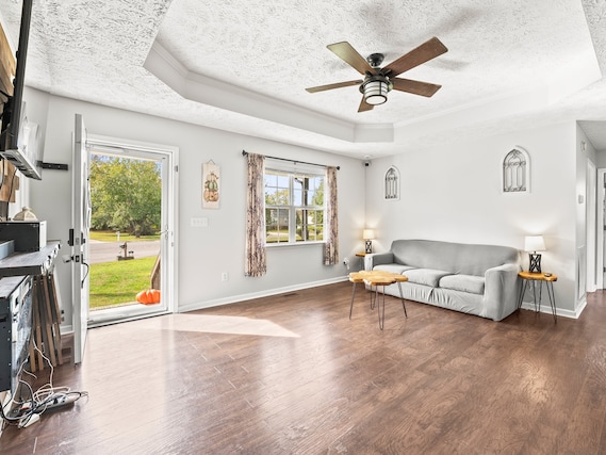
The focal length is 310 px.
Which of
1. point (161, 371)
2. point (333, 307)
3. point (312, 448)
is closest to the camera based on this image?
point (312, 448)

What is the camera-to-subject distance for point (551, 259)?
13.3 ft

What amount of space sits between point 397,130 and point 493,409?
4039mm

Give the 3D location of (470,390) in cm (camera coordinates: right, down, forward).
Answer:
(122, 118, 223)

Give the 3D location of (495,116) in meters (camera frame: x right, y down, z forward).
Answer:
(2.41, -1.38, 3.82)

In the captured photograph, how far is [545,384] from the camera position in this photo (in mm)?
2285

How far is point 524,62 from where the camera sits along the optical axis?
2929 mm

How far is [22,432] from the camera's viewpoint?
6.31 ft

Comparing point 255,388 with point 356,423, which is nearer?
point 356,423

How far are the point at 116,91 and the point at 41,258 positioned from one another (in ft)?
7.70

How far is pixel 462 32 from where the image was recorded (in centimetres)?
252

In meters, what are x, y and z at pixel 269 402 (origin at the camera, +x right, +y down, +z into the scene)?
(-0.22, 1.19, 2.16)

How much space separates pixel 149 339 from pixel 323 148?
390 cm

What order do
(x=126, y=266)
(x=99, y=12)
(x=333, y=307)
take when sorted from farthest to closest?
1. (x=126, y=266)
2. (x=333, y=307)
3. (x=99, y=12)

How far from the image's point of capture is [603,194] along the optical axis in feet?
17.1

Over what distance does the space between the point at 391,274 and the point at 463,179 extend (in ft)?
7.30

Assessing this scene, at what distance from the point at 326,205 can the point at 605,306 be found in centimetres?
445

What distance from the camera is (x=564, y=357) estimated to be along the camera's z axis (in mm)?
2717

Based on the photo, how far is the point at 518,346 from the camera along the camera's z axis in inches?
117

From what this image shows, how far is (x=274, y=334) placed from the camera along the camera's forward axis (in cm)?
342

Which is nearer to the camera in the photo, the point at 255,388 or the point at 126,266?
the point at 255,388

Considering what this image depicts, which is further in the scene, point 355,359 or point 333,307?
point 333,307

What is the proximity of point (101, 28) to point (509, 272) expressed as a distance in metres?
4.69
